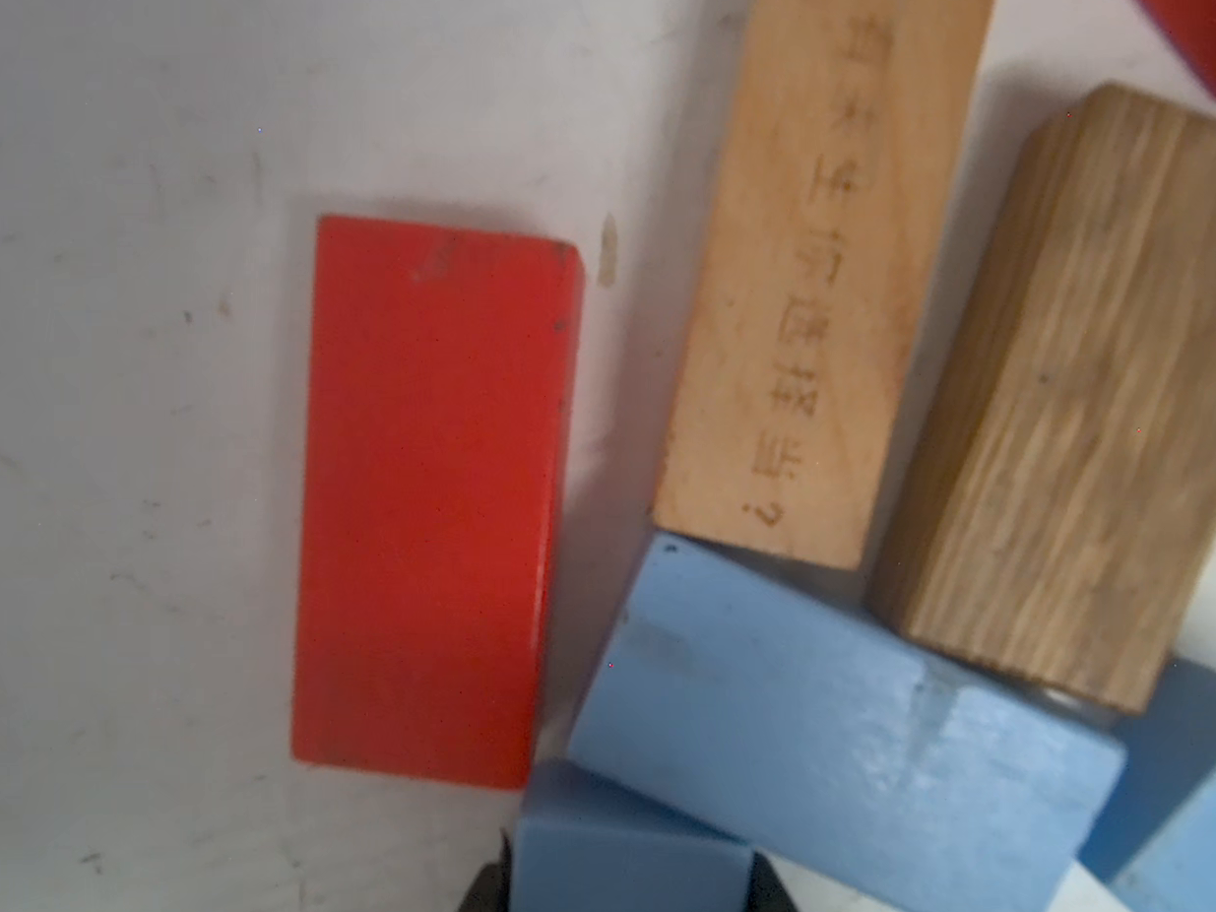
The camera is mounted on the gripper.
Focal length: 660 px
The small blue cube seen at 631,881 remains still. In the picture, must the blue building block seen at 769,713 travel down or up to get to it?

down

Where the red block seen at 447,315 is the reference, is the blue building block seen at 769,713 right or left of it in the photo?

right

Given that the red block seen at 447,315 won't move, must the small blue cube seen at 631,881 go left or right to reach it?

left

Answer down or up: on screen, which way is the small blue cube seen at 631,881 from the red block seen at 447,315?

down

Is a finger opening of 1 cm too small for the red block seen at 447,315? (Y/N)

Y

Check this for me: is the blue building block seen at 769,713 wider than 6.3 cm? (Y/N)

N

